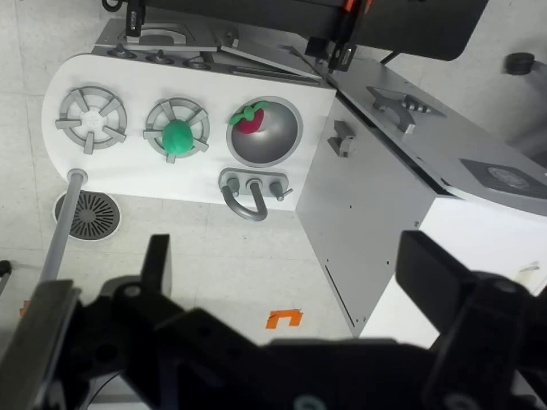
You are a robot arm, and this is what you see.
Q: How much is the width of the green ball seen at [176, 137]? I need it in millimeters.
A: Approximately 64 mm
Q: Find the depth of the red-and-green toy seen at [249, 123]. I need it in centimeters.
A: Approximately 87.9 cm
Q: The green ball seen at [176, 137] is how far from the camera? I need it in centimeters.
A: Approximately 82.0 cm
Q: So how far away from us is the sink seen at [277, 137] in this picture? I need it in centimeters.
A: Approximately 91.0 cm
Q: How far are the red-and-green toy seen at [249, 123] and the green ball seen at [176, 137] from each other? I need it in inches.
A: Approximately 6.4 in
